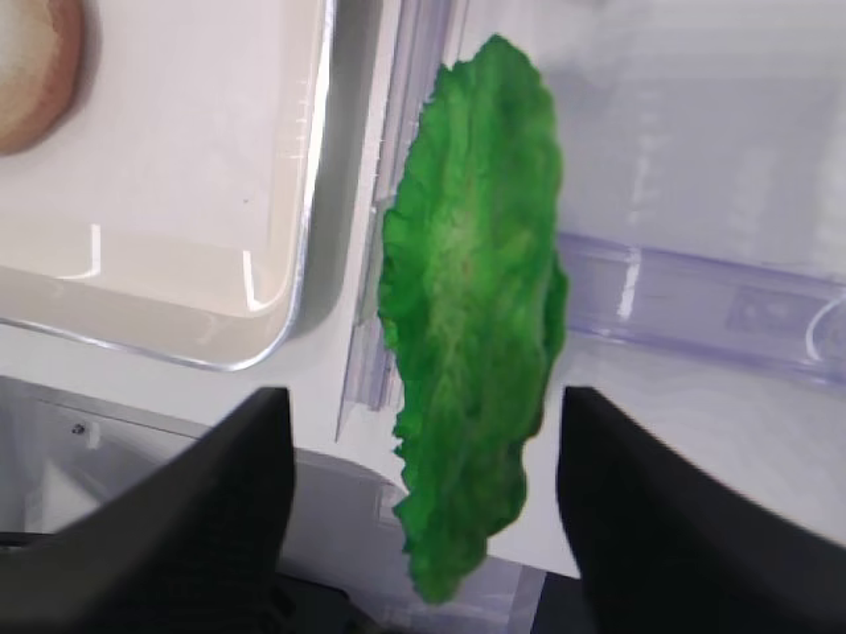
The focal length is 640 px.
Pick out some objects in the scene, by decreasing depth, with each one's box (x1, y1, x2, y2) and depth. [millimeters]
- clear plastic container: [0, 378, 546, 634], 543 mm
- beige plastic tray: [0, 0, 333, 370], 231 mm
- clear plastic container: [346, 0, 846, 409], 207 mm
- brown round food item: [0, 0, 82, 153], 204 mm

